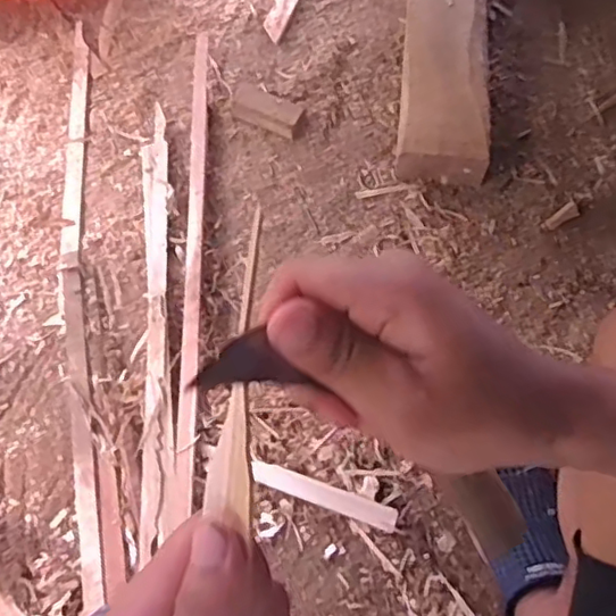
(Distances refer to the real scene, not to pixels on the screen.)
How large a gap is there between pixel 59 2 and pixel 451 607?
1.069 meters

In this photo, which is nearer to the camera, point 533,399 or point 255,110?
point 533,399

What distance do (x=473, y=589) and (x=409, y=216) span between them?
1.498 feet

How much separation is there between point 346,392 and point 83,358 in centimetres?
68.8

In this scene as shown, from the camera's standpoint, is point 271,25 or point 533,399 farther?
point 271,25

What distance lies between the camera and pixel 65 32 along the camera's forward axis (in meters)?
1.081

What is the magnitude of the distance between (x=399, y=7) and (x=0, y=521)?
3.021 feet

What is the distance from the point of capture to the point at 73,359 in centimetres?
85.7

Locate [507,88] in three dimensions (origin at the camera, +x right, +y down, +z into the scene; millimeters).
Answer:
(299, -330, 986)

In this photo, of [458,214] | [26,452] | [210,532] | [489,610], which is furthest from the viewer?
[458,214]

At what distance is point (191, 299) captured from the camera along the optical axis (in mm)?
870

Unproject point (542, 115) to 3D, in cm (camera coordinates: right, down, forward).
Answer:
(34.1, -28.1, 96.0)

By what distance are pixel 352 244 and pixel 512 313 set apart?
0.732 ft

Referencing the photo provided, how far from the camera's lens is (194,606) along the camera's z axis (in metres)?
0.211

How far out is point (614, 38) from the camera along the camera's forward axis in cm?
101.7

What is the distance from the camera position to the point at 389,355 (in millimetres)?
225

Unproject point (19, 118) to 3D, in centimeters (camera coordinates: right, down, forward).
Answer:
(-44.2, -29.1, 102.2)

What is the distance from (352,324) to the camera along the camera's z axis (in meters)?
0.228

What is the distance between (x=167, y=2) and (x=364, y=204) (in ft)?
1.720

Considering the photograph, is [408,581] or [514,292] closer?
[408,581]

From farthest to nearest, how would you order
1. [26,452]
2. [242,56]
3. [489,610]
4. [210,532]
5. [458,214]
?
[242,56]
[458,214]
[26,452]
[489,610]
[210,532]

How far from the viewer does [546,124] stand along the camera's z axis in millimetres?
954

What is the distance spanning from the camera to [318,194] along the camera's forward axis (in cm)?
93.5
